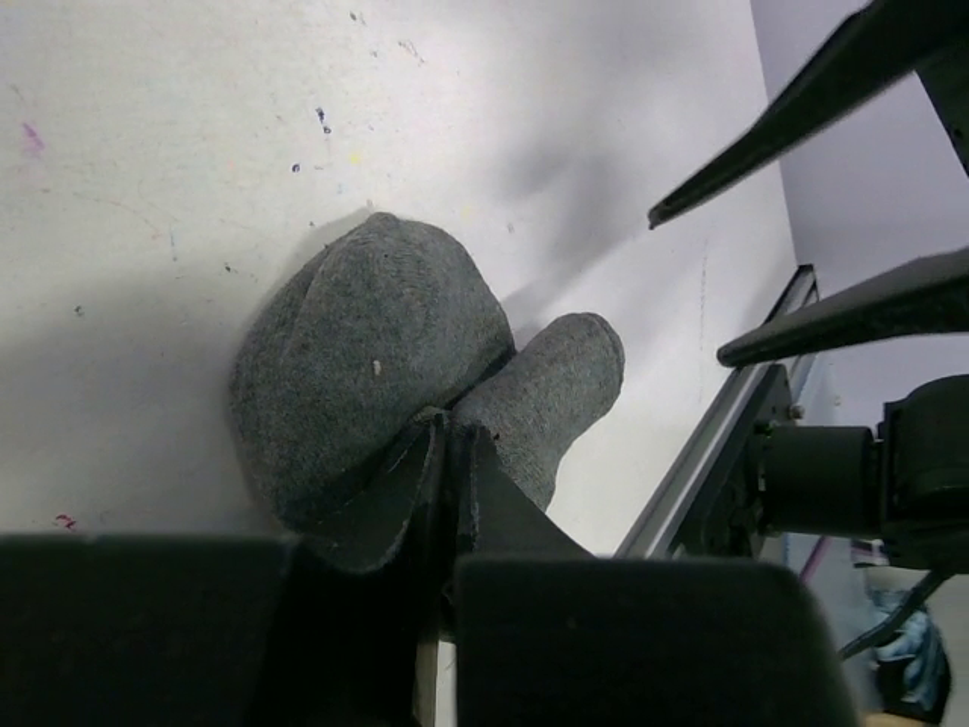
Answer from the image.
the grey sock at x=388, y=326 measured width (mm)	40
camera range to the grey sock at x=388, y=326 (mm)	131
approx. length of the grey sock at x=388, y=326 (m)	0.073
